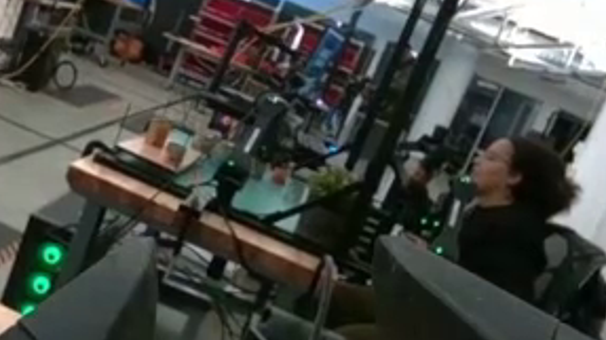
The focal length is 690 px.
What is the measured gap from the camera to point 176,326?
2.843 metres

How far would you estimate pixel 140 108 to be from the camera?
230.39 inches

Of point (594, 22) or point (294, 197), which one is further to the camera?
point (594, 22)

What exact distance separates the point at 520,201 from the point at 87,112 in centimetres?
419.4

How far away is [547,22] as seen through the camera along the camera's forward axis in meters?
5.521

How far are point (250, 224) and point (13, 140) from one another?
3154 millimetres

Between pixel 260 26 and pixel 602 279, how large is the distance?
4008mm

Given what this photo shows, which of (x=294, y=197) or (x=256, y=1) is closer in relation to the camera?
(x=294, y=197)

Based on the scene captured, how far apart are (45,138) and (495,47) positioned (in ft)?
11.675

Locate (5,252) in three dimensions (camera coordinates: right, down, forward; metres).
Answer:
(-1.373, 0.381, 3.007)

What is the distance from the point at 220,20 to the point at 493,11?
2.202 metres

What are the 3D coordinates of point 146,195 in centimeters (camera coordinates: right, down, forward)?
(-43.1, 6.9, 183.9)

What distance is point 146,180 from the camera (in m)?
1.941

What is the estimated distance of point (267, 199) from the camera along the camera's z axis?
210.9cm

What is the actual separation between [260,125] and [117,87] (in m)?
4.026

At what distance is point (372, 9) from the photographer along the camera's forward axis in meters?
5.723

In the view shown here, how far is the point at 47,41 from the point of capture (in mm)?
5662

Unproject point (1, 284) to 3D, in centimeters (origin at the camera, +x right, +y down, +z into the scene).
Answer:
(-127.1, 48.1, 274.4)

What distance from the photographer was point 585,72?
549.0 cm

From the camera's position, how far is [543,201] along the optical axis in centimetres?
233.8
